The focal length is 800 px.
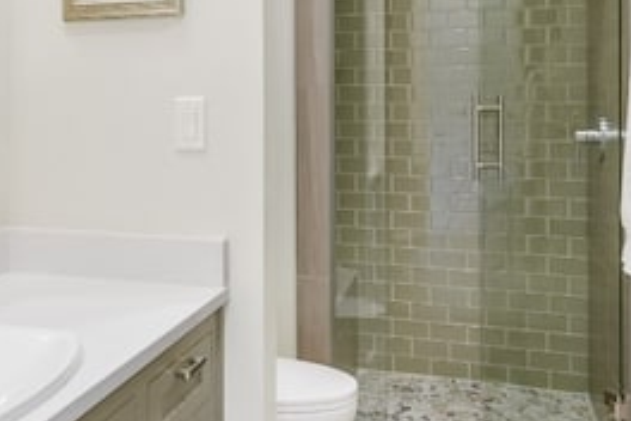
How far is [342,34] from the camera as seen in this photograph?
9.29ft

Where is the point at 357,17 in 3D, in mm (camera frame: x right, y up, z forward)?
(147, 703, 2928)

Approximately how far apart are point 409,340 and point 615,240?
3.33 feet

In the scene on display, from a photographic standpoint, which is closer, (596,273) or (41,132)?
(41,132)

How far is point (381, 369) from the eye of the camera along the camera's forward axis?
328cm

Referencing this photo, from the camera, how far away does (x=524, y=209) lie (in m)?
3.28

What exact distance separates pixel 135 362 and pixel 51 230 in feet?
2.11

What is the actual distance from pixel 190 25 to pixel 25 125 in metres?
0.46

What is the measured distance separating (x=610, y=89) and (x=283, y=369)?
136 centimetres

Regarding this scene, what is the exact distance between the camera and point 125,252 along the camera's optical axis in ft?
5.67

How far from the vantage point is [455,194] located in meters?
3.29

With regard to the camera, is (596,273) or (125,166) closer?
(125,166)

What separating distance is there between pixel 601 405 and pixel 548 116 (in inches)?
40.1

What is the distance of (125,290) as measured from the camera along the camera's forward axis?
1647mm

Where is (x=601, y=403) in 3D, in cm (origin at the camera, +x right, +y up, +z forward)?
(93, -63, 301)

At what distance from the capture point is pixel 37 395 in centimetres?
100

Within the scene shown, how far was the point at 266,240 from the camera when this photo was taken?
1.72m

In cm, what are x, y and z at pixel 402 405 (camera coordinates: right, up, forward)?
(30, -70, 316)

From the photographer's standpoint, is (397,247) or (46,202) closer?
(46,202)

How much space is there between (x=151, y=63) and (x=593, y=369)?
2.19 meters

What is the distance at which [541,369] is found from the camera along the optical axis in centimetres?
341
